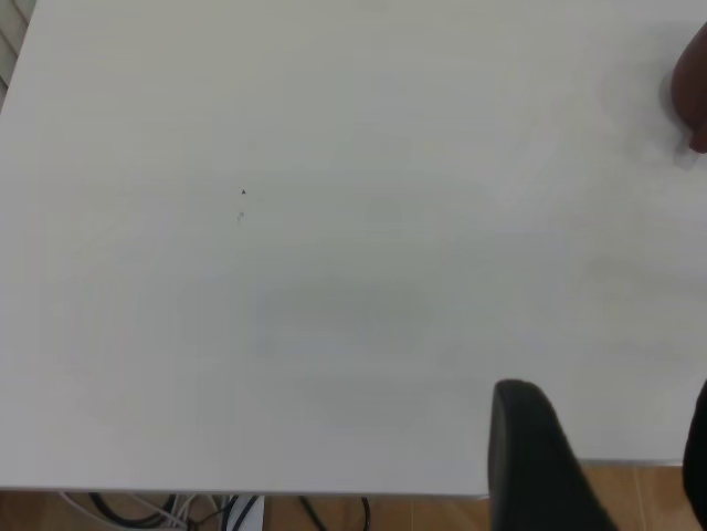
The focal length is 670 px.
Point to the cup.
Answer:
[694,89]

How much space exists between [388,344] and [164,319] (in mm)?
171

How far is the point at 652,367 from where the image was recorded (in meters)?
0.494

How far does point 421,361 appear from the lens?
0.498 metres

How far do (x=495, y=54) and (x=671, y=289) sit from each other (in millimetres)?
262

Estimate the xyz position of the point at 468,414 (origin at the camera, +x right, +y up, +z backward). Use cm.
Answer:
(7.6, -10.0, -48.0)

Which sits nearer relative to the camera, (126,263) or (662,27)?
(126,263)

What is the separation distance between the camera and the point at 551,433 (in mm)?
103

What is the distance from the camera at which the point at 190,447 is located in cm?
47.2

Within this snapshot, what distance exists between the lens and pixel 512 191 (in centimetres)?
56.0

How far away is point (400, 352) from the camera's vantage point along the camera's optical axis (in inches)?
19.69

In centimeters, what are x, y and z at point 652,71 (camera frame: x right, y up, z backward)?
(26.1, 18.1, -61.3)

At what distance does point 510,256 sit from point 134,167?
1.053 feet

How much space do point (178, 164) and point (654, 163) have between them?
0.399 metres

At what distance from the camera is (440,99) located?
23.72 inches

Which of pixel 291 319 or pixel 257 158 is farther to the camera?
pixel 257 158

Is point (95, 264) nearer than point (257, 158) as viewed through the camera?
Yes

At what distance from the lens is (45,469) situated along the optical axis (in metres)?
0.467
